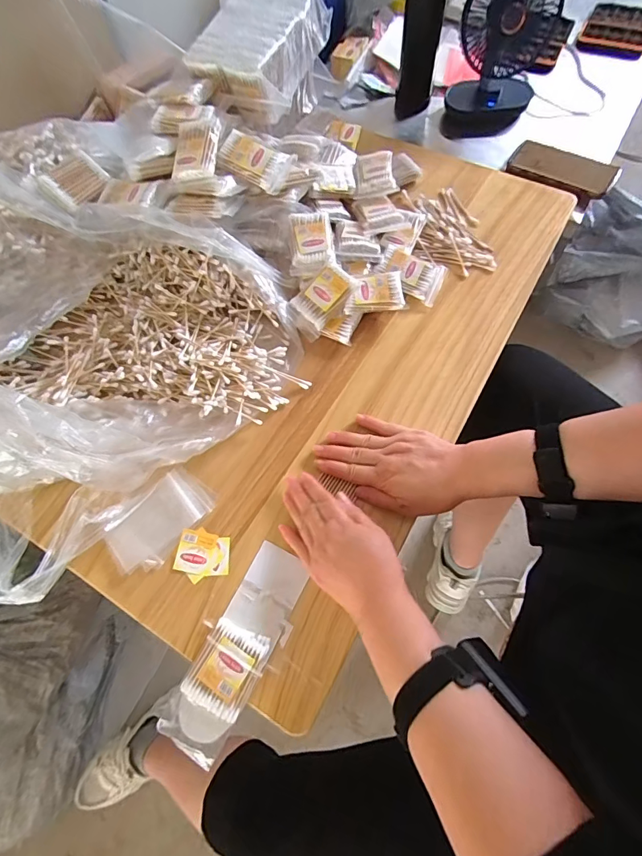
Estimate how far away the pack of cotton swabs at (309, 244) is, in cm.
56.8
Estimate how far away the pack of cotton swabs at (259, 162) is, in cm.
54.4
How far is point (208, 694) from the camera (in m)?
0.406
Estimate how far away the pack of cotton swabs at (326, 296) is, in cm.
54.4
